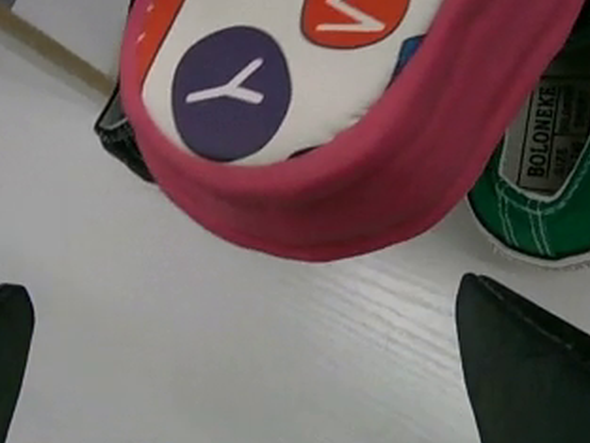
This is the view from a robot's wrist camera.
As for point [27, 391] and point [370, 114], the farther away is point [27, 391].
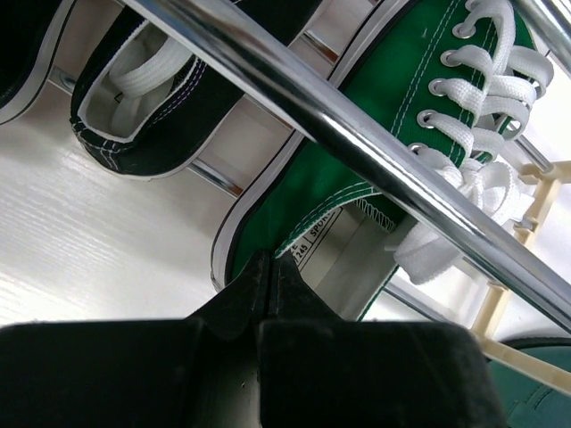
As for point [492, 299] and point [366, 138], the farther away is point [492, 299].
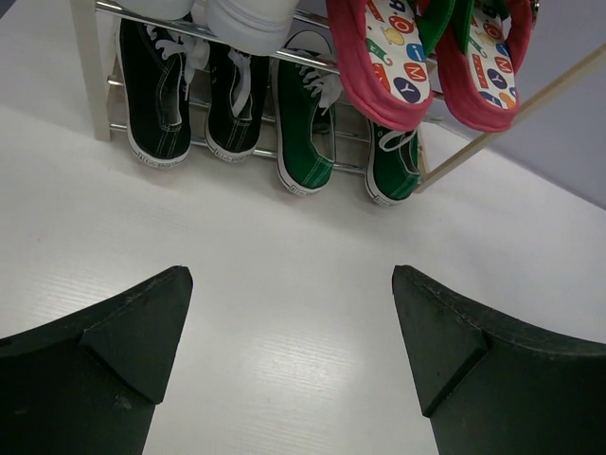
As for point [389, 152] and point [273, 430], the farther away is point [389, 152].
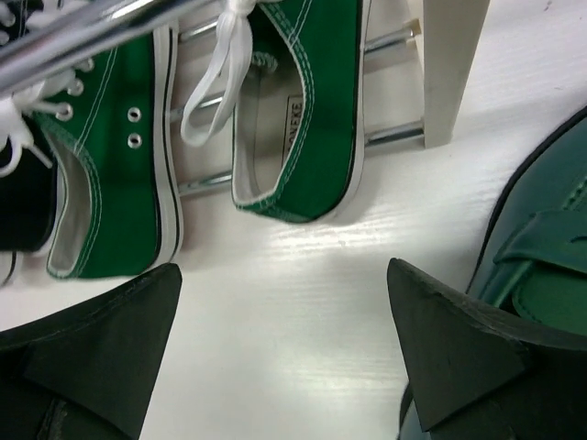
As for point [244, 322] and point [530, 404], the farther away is point [244, 322].
